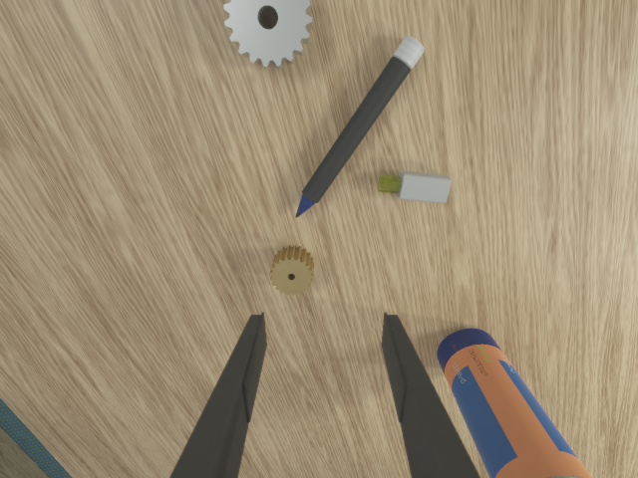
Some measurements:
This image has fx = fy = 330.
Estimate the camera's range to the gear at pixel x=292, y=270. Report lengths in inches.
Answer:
9.9 inches
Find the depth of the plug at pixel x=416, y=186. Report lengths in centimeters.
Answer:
23.4 centimeters
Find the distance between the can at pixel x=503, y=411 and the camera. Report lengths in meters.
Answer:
0.221 meters
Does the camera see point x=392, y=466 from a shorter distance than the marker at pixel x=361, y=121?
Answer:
Nope
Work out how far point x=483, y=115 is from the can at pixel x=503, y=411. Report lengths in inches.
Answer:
7.9 inches
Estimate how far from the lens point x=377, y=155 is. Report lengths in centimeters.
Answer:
24.0 centimeters
